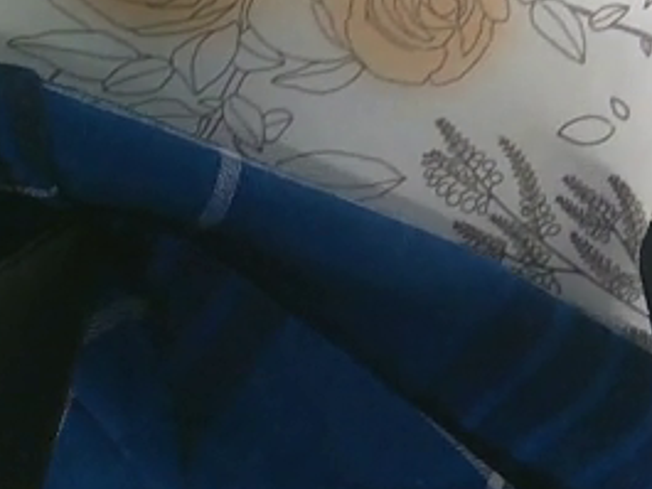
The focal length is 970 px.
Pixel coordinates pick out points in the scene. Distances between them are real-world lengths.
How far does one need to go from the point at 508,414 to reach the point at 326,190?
4.7 centimetres

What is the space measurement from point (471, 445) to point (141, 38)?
0.275 ft

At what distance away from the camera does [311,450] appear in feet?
0.52

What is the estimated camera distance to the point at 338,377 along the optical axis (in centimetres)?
15.7

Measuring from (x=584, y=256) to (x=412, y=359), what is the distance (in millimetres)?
33

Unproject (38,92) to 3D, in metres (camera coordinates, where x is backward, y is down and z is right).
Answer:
(-0.140, -0.022, -0.042)

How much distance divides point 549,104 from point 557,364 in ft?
0.14

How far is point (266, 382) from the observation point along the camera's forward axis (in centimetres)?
15.6

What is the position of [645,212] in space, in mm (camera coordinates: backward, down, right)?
(-155, -5, 52)

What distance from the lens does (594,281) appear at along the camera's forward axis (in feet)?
0.52

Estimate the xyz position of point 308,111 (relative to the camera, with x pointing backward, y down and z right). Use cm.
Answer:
(-15.0, -2.1, -0.3)

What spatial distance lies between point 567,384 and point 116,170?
78 millimetres

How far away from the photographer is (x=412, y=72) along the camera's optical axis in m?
0.15

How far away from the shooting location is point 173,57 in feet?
0.48

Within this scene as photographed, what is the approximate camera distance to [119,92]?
0.15 metres

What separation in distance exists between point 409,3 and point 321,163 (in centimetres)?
2.9

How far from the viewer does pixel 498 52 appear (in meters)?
0.15

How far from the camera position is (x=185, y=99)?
150mm
